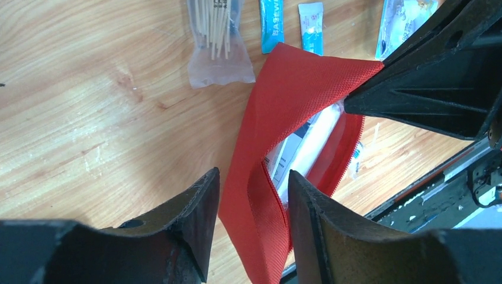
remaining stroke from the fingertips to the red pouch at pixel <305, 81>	4.6 centimetres.
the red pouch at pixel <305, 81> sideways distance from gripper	3.1 centimetres to the right.
